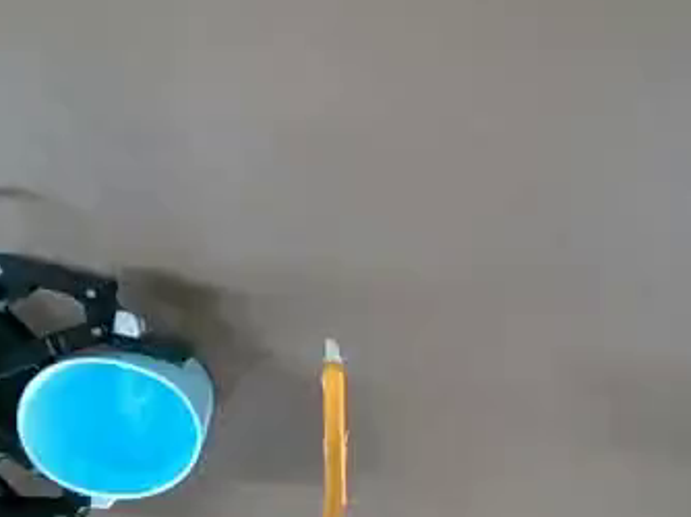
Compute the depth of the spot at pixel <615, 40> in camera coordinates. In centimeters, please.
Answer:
Roughly 39.8 centimeters.
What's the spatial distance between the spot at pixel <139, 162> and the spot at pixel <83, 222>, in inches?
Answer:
Roughly 2.0 inches.
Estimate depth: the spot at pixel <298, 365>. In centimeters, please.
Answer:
Roughly 44.4 centimeters.
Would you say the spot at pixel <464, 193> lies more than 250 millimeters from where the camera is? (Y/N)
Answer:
Y.
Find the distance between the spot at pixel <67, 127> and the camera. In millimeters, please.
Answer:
Roughly 475 millimeters.
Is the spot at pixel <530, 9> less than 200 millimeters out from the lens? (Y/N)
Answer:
N.
